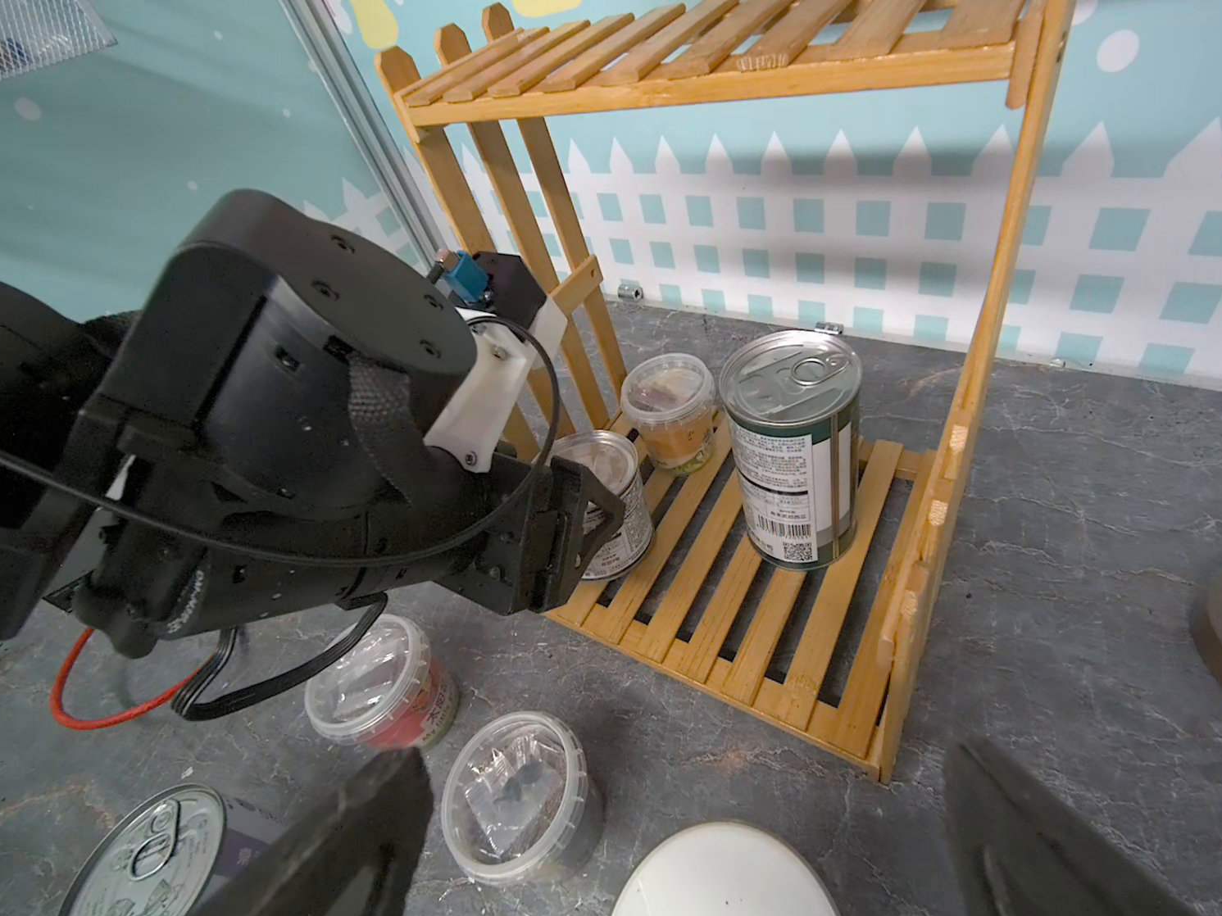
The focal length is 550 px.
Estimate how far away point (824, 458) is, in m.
0.300
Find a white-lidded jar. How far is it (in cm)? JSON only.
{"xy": [523, 800], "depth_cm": 26.5}
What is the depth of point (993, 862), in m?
0.085
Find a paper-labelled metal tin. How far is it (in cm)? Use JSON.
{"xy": [790, 380], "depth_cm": 30.3}
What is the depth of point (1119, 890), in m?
0.063
